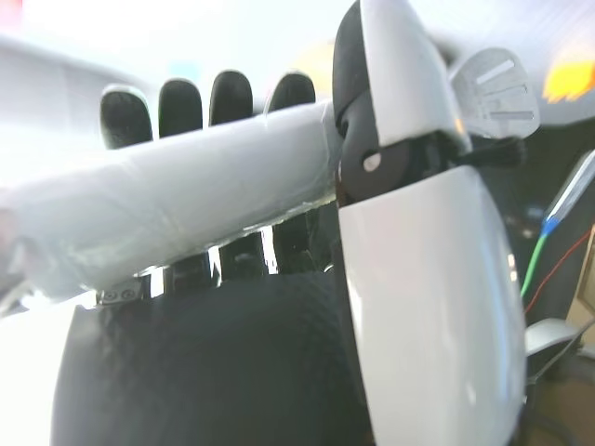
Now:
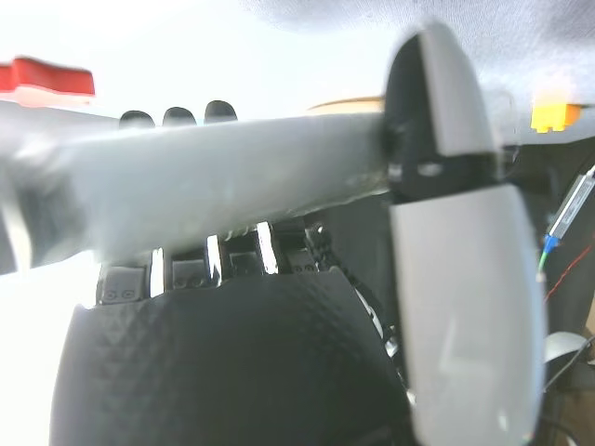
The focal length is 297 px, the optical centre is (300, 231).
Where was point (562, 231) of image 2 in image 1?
[564, 213]
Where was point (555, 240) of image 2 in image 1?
[555, 223]
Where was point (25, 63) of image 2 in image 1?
out of view
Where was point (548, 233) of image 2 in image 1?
[550, 214]
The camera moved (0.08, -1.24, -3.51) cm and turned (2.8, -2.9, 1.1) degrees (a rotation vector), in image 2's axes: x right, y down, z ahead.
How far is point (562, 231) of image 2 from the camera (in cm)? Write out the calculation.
Match in image 1: (564, 213)
Lens distortion: too large to triangulate
Depth by eye: about 34.8 cm
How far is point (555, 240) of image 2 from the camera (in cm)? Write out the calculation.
Match in image 1: (555, 223)
Lens distortion: too large to triangulate
Depth by eye: about 35.5 cm
